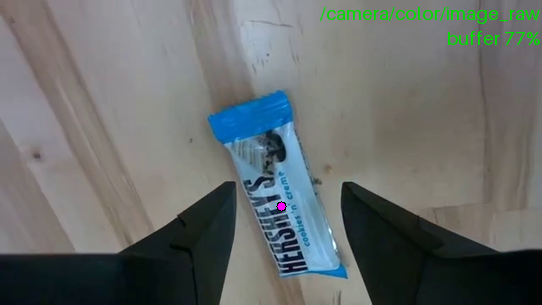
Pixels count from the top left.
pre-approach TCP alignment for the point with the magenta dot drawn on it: 0.5 centimeters left, 0.8 centimeters down
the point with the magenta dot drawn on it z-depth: 11.8 centimeters
